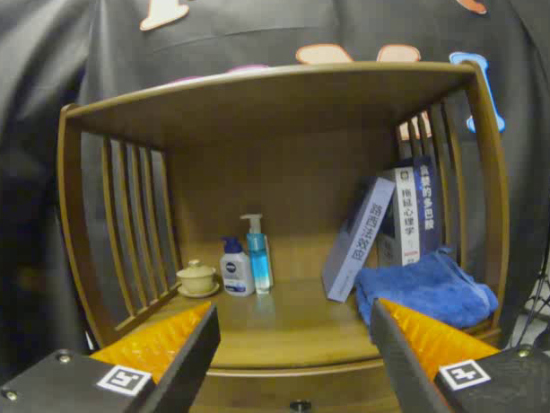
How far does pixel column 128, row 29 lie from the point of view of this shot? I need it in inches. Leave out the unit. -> 28.0
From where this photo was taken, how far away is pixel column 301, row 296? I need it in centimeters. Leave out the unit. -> 53.7
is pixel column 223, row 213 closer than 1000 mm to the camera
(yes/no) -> yes
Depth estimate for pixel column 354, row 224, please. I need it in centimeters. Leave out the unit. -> 50.0
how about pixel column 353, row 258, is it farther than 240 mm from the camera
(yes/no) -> yes
